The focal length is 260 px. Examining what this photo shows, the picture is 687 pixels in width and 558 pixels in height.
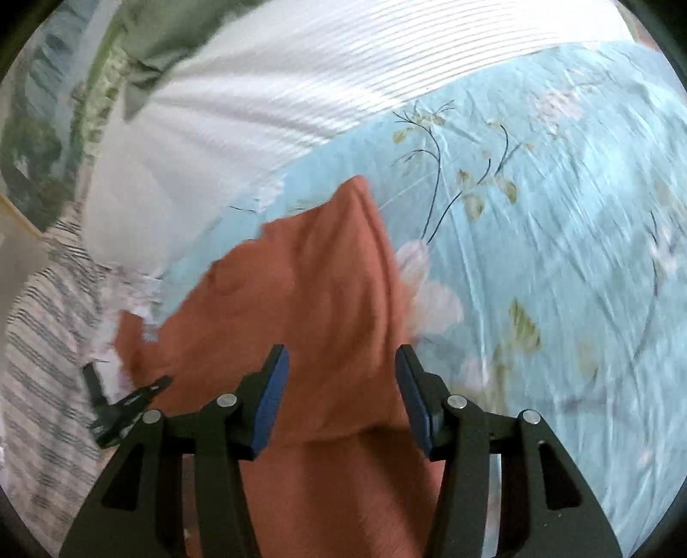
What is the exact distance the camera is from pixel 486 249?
15.8cm

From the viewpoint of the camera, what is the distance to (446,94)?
243mm

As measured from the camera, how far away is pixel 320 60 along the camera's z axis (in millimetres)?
252

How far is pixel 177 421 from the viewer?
0.067 m

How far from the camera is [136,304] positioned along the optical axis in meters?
0.559

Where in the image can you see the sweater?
(309, 292)

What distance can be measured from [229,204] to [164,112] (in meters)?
0.214

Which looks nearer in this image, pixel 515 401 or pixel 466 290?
pixel 515 401

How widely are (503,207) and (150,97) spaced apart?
48.6 cm

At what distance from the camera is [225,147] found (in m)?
0.347

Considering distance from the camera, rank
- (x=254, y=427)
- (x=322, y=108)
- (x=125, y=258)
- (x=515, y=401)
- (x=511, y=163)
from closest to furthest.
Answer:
(x=254, y=427)
(x=515, y=401)
(x=511, y=163)
(x=322, y=108)
(x=125, y=258)

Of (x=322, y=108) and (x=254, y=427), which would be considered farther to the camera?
(x=322, y=108)

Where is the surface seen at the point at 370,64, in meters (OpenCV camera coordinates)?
(0.040, -0.287, 0.254)

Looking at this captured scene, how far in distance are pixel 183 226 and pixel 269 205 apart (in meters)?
0.244

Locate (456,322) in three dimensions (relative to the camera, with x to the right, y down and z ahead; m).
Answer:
(0.075, 0.025, 0.157)

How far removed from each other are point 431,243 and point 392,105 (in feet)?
0.784

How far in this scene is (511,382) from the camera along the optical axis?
4.51 inches

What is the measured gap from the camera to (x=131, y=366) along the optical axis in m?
0.497
